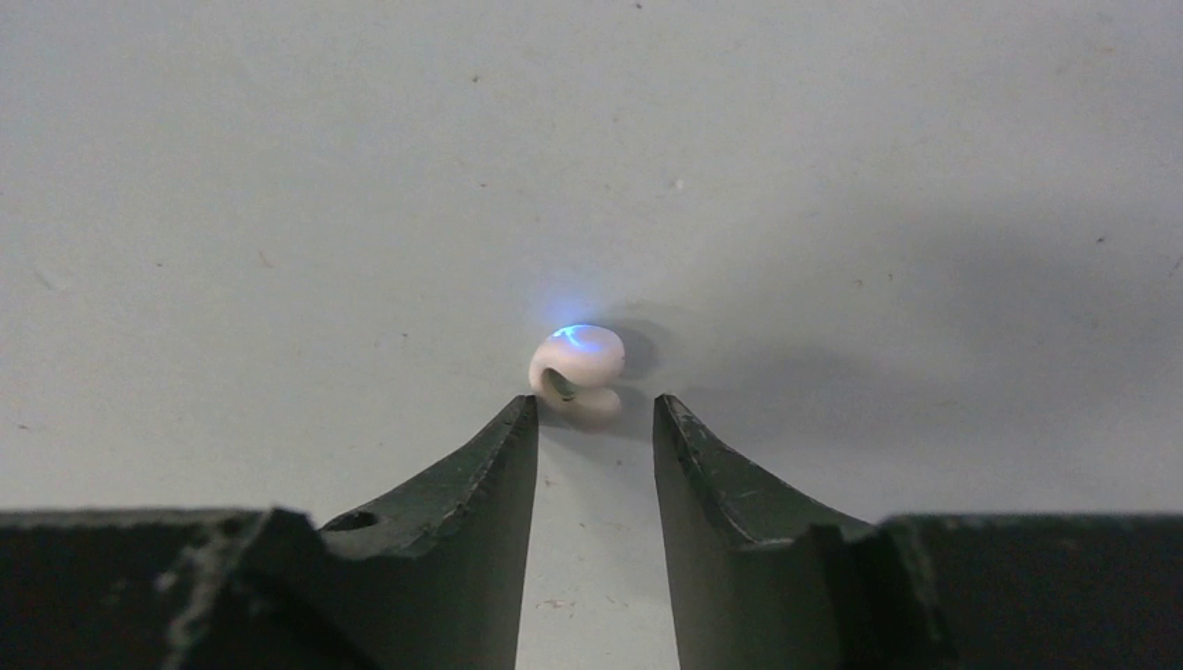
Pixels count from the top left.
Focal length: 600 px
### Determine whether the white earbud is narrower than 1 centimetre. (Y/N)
N

